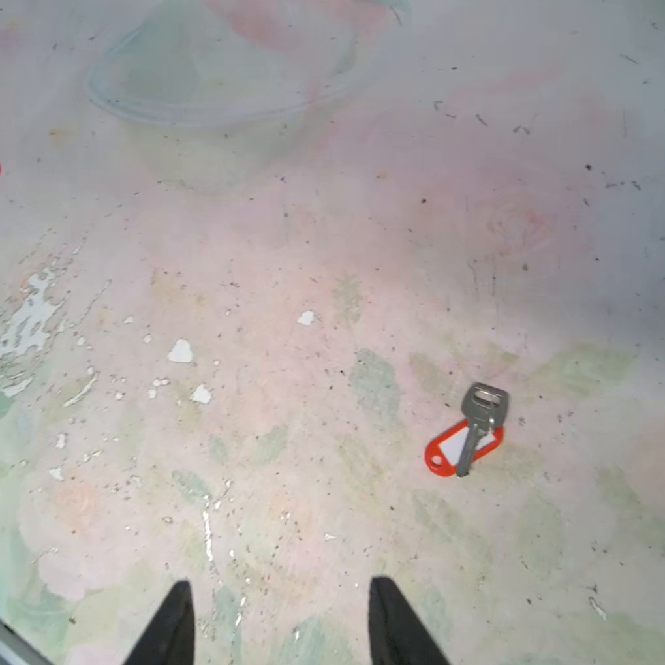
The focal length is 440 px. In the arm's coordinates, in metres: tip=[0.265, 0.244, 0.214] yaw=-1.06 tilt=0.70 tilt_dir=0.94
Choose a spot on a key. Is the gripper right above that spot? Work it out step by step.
Key: at (485, 404)
Going straight down, the gripper lands at: (377, 482)
Gap right in the image ≈ 0.067 m
Gap up in the image ≈ 0.045 m
Image right, in the arm's axes = (cos(yaw), sin(yaw)) = (cos(-1.06), sin(-1.06)) = (0.489, -0.872)
Image up, in the arm's axes = (-sin(yaw), cos(yaw)) = (0.872, 0.489)
Move = gap right × image right + gap up × image up = 0.067 × (0.489, -0.872) + 0.045 × (0.872, 0.489) = (0.072, -0.036) m
Goal = tip + move = (0.265, 0.244) + (0.072, -0.036) = (0.337, 0.208) m
Length of the move = √(0.072² + (-0.036)²) = 0.080 m
Lined up (within 0.02 m)? 0.080 ≥ 0.02, so no
